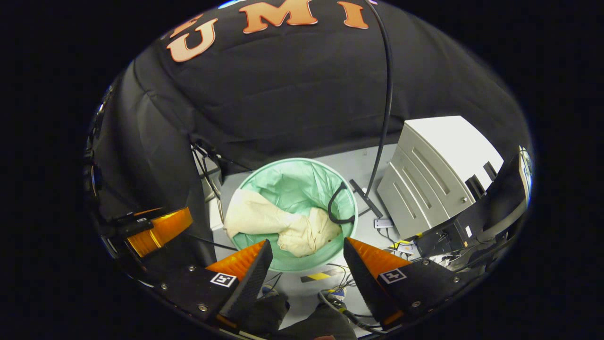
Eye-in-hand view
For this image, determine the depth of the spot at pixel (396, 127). approx. 102.3 centimetres
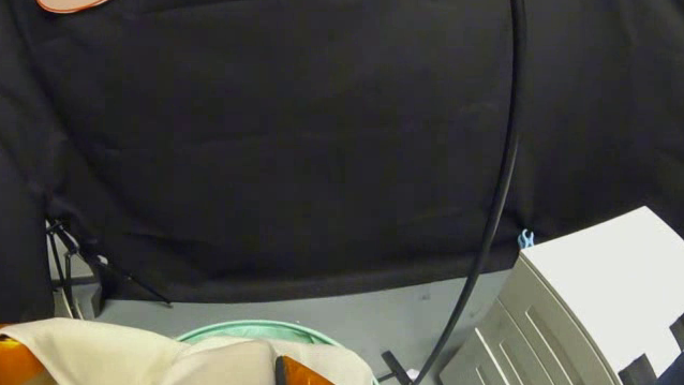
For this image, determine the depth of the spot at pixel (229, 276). approx. 106.0 centimetres
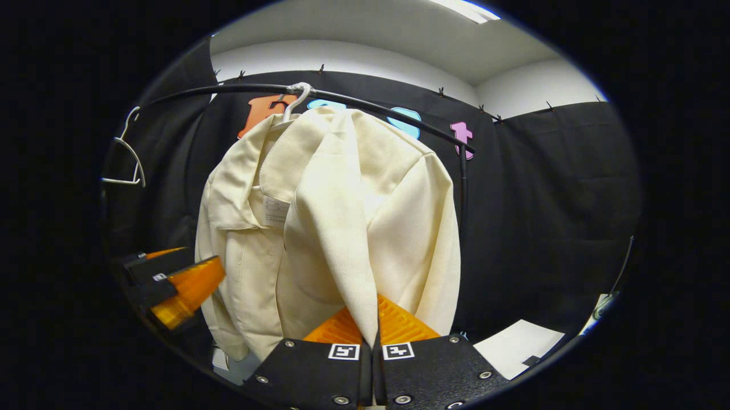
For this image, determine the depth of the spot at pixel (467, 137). approx. 95.3 centimetres
